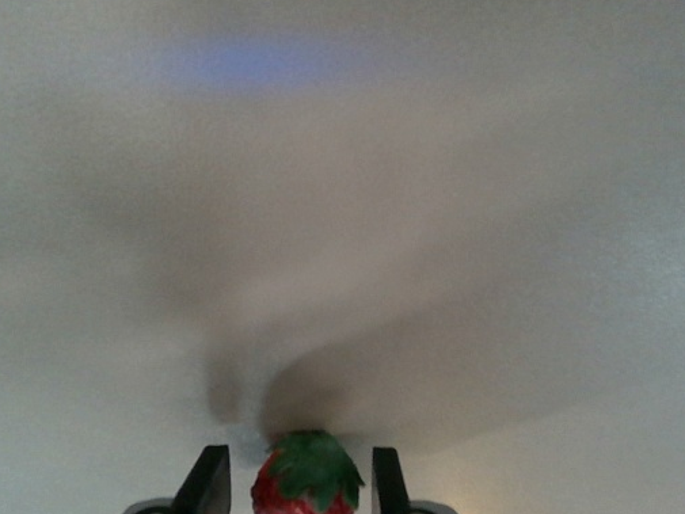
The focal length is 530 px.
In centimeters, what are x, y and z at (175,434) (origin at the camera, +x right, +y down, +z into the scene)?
(-5.1, 5.4, 15.7)

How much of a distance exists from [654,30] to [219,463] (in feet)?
0.478

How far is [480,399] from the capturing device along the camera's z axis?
16.1cm

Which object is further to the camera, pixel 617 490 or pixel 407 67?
pixel 617 490

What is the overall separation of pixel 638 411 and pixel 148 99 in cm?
17.3

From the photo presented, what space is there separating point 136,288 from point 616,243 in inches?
4.74

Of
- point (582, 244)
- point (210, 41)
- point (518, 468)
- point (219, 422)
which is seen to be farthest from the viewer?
point (518, 468)

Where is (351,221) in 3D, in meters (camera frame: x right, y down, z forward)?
(0.002, -0.008, 0.123)

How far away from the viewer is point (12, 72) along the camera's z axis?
98 mm

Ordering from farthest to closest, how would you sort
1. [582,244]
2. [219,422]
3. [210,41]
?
[219,422], [582,244], [210,41]

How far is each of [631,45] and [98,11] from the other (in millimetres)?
102

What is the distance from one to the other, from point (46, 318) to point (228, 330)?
0.045m

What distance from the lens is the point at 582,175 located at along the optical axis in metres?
0.122

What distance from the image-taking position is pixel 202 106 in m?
0.105

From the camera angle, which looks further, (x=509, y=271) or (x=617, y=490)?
(x=617, y=490)

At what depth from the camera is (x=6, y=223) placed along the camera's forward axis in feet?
0.375

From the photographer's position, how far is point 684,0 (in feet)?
0.338

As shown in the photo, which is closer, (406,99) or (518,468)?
(406,99)

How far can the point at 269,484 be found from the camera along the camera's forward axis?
0.478 feet

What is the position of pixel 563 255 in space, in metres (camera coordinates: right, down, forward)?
(0.056, 0.000, 0.134)

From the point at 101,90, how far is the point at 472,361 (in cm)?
11.6

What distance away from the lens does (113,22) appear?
96 mm

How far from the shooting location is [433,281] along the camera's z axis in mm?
135
